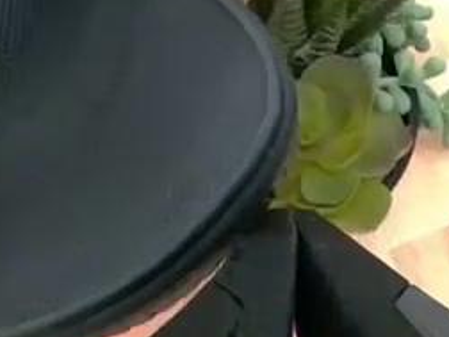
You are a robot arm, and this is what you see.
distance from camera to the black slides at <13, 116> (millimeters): 99
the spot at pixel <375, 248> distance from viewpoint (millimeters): 260
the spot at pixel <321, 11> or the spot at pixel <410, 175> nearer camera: spot at pixel <321, 11>
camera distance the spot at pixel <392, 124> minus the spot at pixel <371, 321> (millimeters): 138
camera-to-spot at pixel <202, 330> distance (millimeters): 62
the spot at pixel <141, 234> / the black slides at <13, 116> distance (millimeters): 30
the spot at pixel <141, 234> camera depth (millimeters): 92
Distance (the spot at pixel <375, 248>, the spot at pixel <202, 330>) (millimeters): 211
